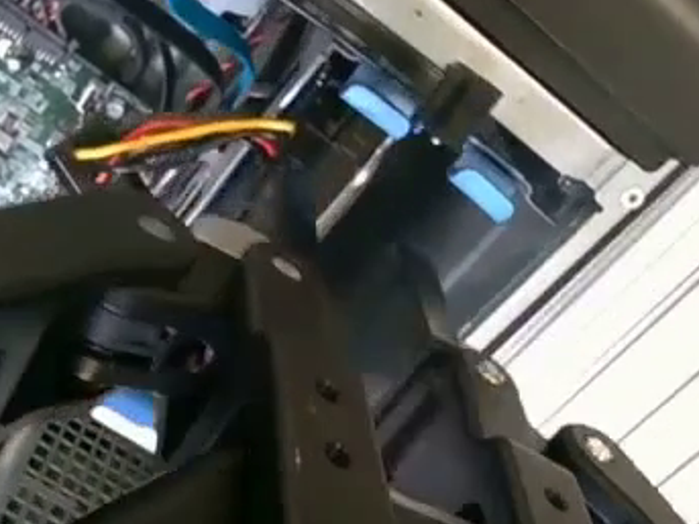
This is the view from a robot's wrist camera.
estimated 3D distance, point (589, 447) to point (473, 276): 10.7 centimetres
camera-to-point (296, 392) distance: 8.8 centimetres
farther of point (488, 196) and point (589, 447): point (488, 196)
point (104, 357) camera distance: 10.3 centimetres
